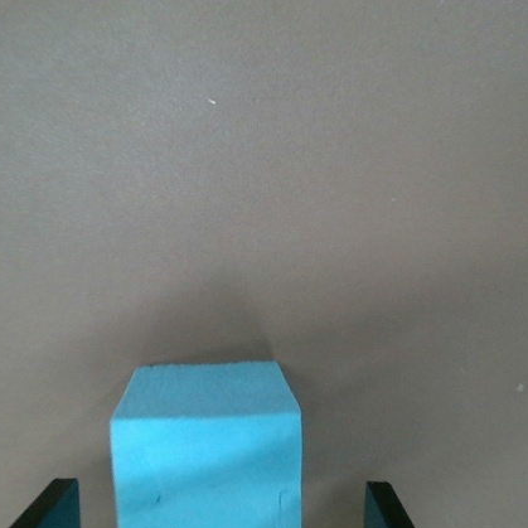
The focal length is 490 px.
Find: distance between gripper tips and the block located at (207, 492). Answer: 1.3 cm away.
